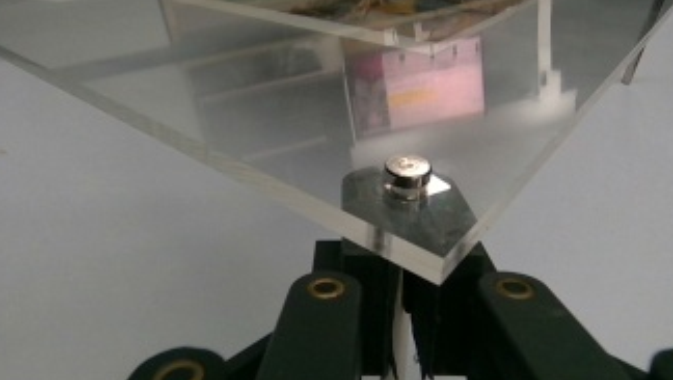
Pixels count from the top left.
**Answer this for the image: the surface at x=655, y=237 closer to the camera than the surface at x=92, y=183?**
nope

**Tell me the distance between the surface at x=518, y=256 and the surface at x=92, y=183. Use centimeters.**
around 16.5 cm

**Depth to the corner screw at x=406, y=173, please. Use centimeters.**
around 8.0 cm

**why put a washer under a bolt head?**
It spreads the clamping load over a larger area and protects the surface.

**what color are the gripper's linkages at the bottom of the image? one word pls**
Black

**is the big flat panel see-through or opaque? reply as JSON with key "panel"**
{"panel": "see-through"}

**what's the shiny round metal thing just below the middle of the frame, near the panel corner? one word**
Screw

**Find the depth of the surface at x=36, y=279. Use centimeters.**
around 13.8 cm

